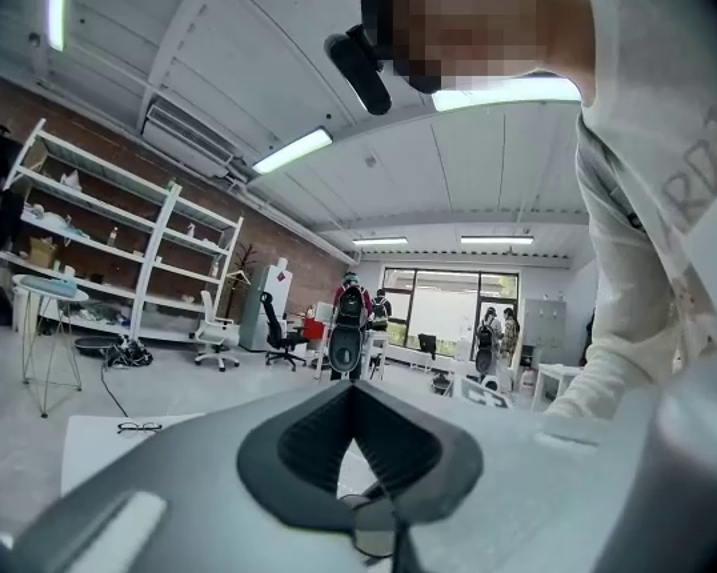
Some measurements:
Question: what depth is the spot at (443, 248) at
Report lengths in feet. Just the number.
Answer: 15.6

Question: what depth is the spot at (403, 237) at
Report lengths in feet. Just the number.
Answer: 12.5

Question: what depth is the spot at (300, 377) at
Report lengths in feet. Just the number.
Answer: 8.2

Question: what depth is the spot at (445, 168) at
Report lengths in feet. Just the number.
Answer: 7.3

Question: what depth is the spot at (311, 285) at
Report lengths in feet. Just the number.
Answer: 15.8

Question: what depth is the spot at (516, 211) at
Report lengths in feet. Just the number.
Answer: 8.5

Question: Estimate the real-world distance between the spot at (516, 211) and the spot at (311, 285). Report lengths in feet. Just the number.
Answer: 14.4

